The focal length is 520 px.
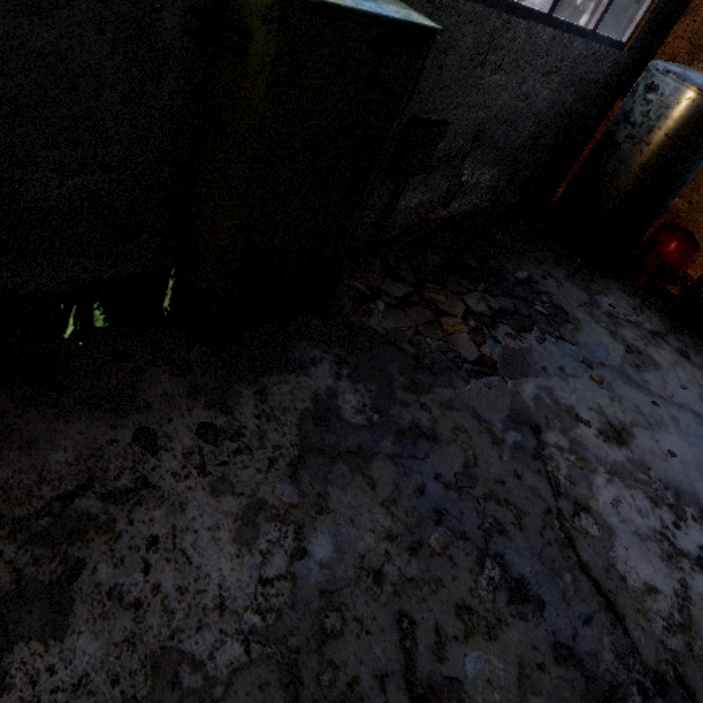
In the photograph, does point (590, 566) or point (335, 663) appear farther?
point (590, 566)

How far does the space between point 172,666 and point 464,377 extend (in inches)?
129

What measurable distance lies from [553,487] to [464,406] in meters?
0.99

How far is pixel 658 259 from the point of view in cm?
753

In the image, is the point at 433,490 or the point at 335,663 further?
the point at 433,490

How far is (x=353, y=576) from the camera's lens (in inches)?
126

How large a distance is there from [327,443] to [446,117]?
11.2ft

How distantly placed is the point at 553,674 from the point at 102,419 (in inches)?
126

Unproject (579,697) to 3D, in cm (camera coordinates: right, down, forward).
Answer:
(138, 209, 314)

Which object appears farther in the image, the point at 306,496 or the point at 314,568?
the point at 306,496

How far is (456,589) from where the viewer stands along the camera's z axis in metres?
3.37

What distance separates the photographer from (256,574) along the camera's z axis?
3.02 metres

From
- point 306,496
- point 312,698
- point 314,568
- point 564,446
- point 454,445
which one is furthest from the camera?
point 564,446

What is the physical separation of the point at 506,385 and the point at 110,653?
3780 mm

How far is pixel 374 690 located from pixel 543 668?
1.14 m

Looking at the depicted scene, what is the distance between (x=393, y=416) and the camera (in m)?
4.23

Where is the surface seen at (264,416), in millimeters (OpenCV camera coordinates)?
(-622, 463, 3803)

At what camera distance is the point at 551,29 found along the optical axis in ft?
17.0

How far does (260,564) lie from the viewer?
3.07 m

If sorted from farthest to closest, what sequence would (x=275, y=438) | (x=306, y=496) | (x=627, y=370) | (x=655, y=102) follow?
(x=655, y=102)
(x=627, y=370)
(x=275, y=438)
(x=306, y=496)

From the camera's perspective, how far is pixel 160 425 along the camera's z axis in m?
3.47

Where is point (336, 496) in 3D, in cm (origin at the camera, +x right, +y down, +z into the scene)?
(-9, 98, 354)

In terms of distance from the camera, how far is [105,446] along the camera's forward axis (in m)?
3.25
